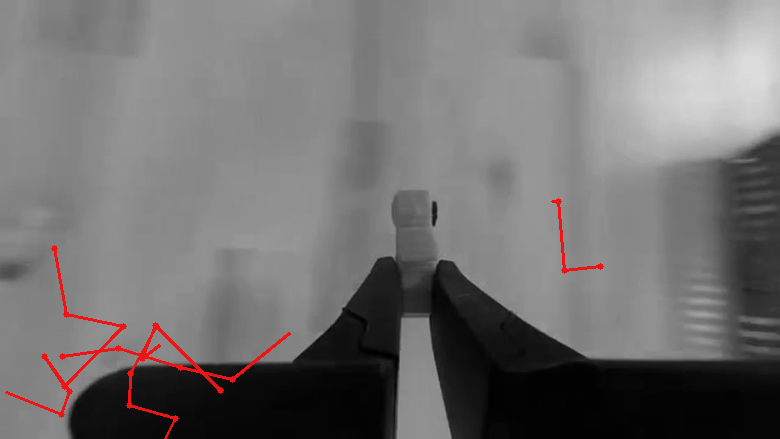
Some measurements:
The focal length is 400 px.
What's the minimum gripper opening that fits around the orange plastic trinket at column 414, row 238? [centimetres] 1.1 centimeters
